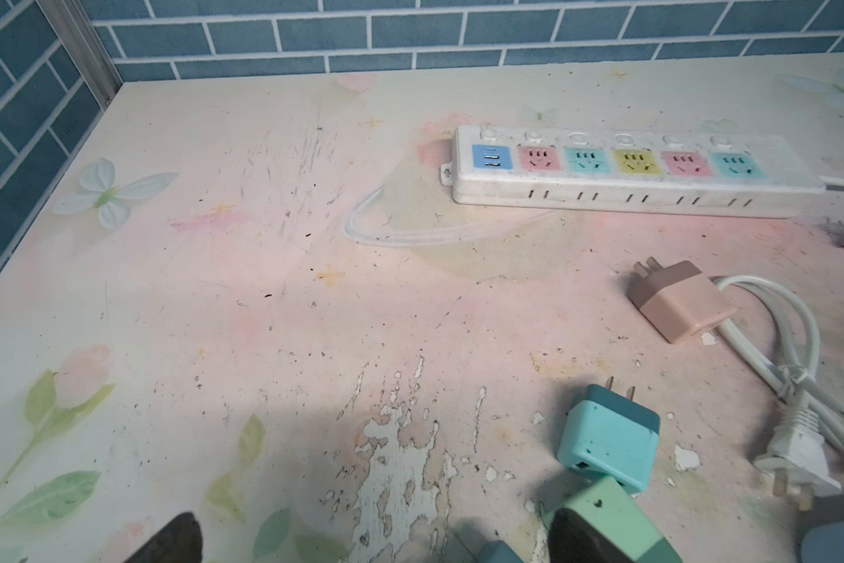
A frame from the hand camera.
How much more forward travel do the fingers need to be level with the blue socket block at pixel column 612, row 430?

roughly 8.6cm

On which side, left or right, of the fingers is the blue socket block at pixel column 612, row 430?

right

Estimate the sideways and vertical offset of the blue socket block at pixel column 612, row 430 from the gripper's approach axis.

13.3cm to the right, then 5.6cm down

